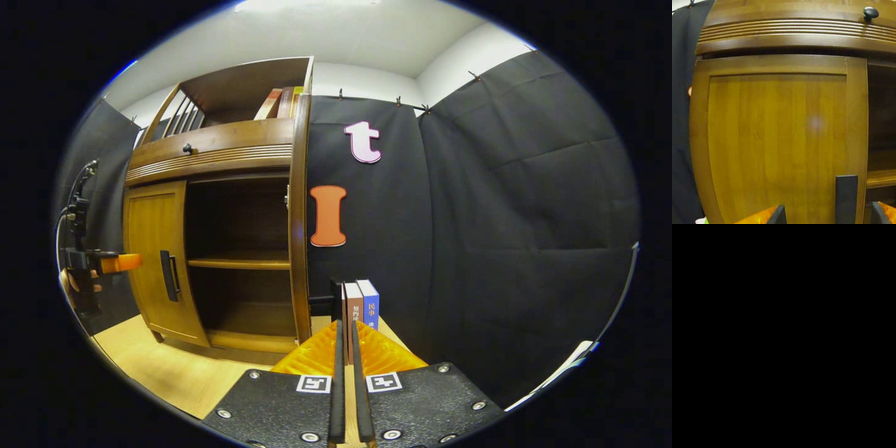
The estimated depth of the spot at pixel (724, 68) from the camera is 0.27 metres.
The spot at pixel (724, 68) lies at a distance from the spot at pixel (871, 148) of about 0.52 metres.
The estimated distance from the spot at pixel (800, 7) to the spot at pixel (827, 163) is 0.29 metres.
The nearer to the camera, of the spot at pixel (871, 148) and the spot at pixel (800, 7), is the spot at pixel (800, 7).
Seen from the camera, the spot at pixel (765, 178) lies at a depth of 0.26 metres.
